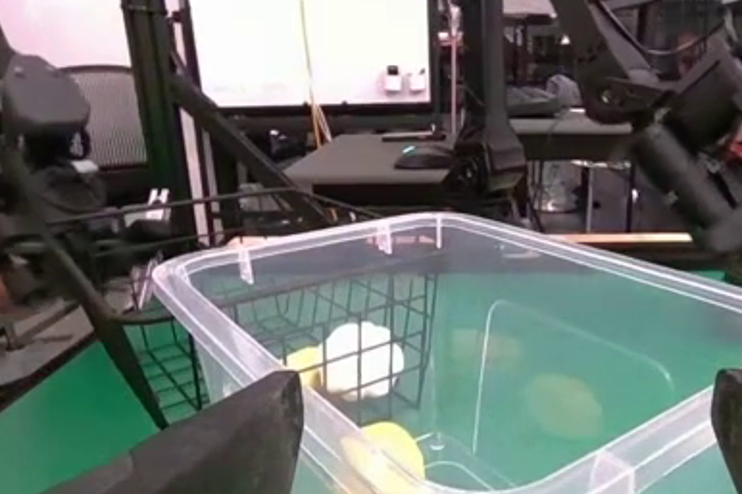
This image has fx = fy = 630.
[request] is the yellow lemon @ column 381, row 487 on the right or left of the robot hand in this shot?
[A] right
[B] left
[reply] B
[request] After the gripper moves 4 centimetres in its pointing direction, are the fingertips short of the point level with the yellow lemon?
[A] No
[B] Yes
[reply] A
